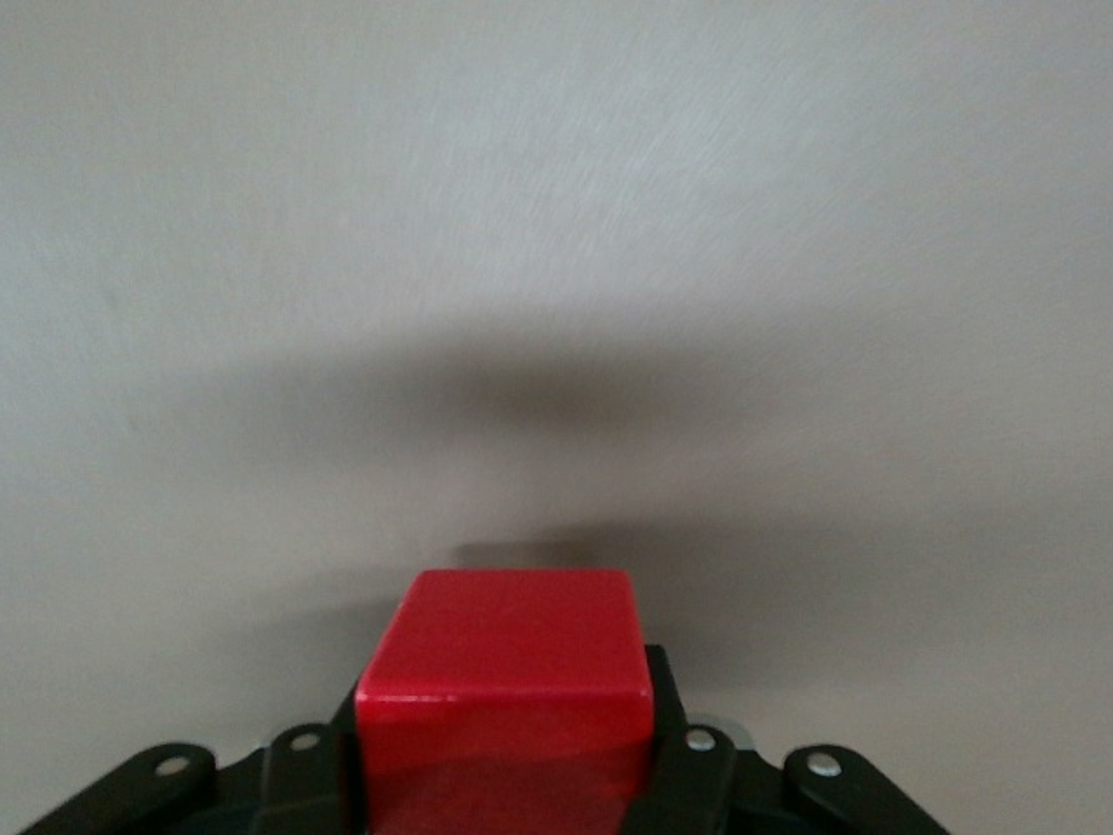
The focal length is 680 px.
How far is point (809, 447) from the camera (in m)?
0.173
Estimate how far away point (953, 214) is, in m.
0.161
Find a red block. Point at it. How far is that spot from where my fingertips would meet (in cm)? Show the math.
Where the fingertips would meet: at (519, 679), depth ≈ 16.4 cm
Red block: at (505, 694), depth ≈ 10.6 cm
Forward = object depth - fingertip depth = 10.6 - 16.4 = -5.8 cm
Right of the fingertips ≈ 0.1 cm
Down from the fingertips ≈ -2.0 cm
Straight-line distance = √(forward² + right² + down²) = √((-5.8)² + 0.1² + (-2.0)²) = 6.1 cm
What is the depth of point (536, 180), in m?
0.160
